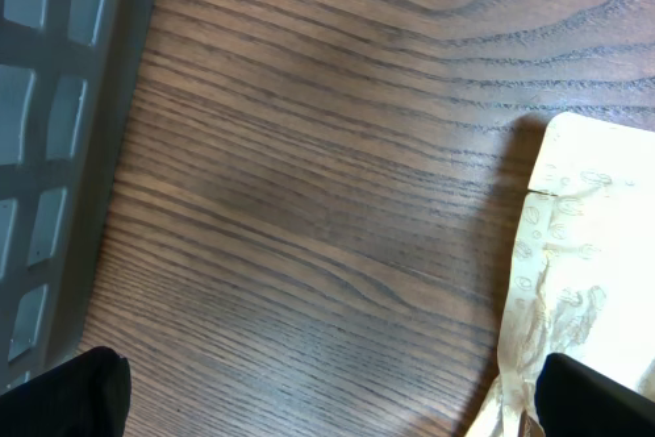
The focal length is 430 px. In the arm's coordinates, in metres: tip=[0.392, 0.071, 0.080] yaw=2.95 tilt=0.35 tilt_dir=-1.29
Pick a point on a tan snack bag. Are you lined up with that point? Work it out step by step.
Tan snack bag: pixel (628, 295)
Going straight down, the gripper lands at: (358, 274)
Offset right in the image ≈ 0.083 m
Offset up in the image ≈ 0.010 m, ignoring height (the point only appears below the landing spot because of the viewpoint)
Image right, in the arm's axes = (cos(yaw), sin(yaw)) = (cos(2.95), sin(2.95)) = (-0.982, 0.190)
Image up, in the arm's axes = (-sin(yaw), cos(yaw)) = (-0.190, -0.982)
Move = offset right × image right + offset up × image up = 0.083 × (-0.982, 0.190) + 0.010 × (-0.190, -0.982) = (-0.083, 0.006) m
Target = tip + move = (0.392, 0.071) + (-0.083, 0.006) = (0.309, 0.077) m
Length of the move = √((-0.083)² + 0.006²) = 0.083 m
Lined up (within 0.02 m)? 0.083 ≥ 0.02, so no
